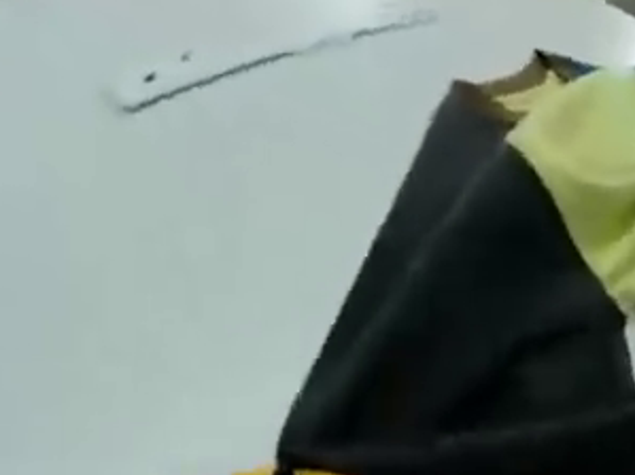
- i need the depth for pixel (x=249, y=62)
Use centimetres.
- 29.5 cm
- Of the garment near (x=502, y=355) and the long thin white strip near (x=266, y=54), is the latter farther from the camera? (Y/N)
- Y
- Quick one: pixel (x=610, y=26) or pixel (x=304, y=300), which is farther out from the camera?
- Pixel (x=610, y=26)
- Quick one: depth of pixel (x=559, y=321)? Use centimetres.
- 15.4 cm
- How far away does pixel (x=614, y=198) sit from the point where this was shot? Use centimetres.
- 17.2 cm
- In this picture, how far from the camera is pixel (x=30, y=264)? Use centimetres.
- 17.7 cm
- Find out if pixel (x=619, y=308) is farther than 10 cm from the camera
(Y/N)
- Y
